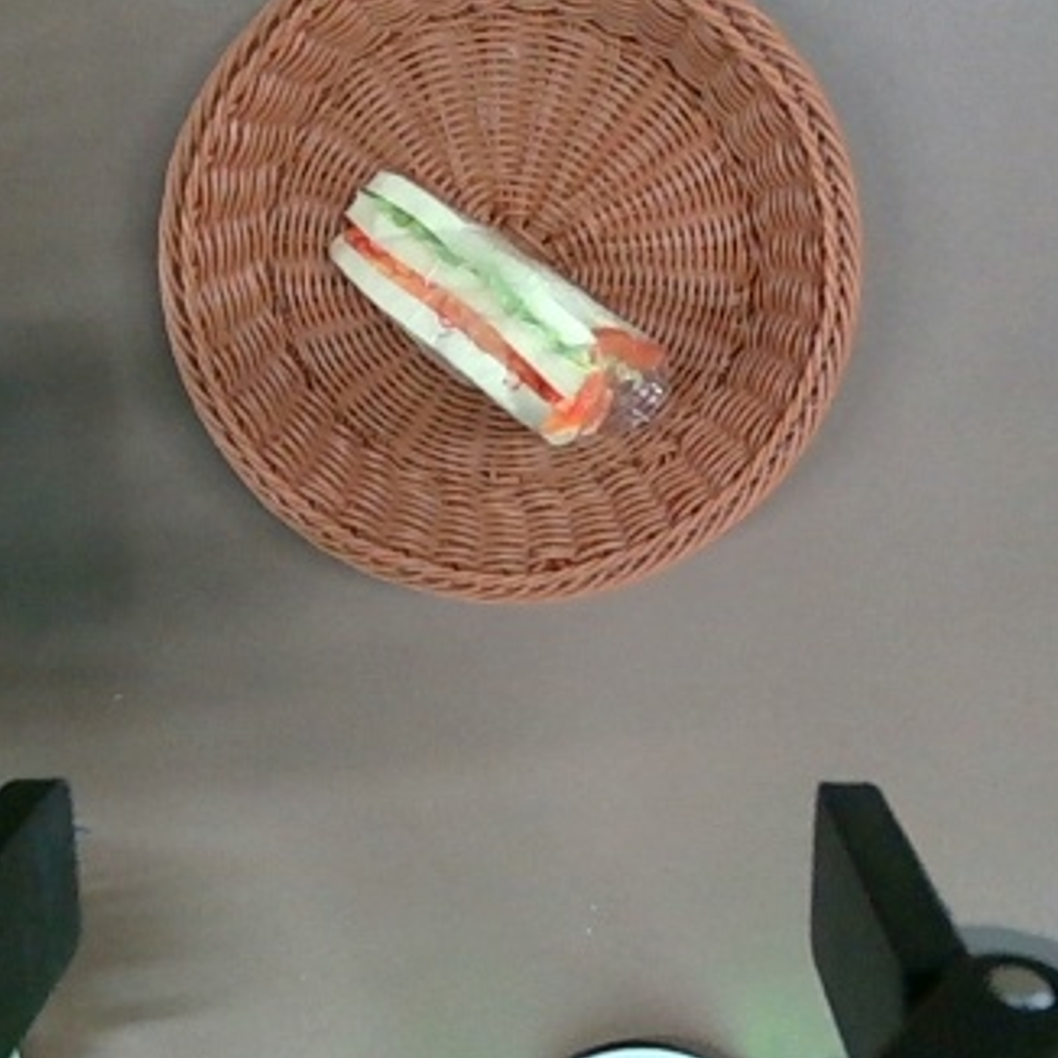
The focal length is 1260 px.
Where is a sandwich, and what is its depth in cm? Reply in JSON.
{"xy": [491, 306], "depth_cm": 48.7}
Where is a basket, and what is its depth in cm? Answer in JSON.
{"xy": [280, 92], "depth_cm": 52.6}
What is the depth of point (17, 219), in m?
0.572
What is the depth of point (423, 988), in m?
0.690
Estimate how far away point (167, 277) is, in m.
0.526
